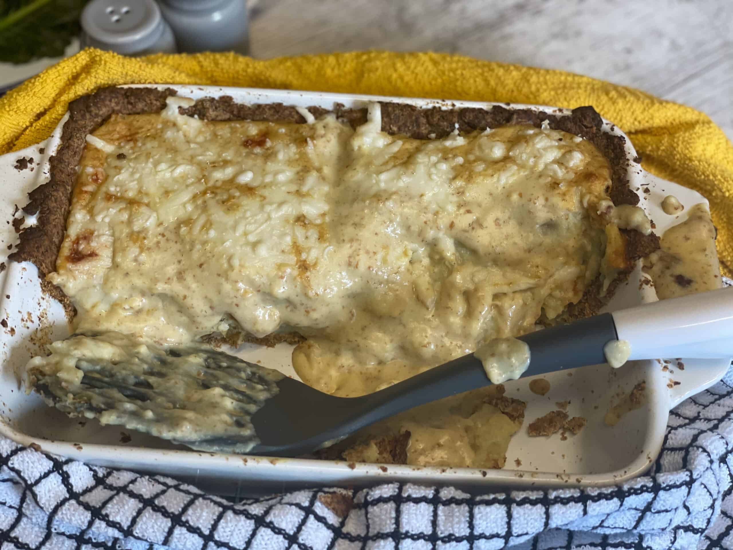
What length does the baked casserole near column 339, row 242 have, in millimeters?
258 mm
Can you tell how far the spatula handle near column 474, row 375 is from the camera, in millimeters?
419 mm
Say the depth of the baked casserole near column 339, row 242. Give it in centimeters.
44.7 cm
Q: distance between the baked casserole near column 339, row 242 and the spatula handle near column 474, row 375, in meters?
0.079 m
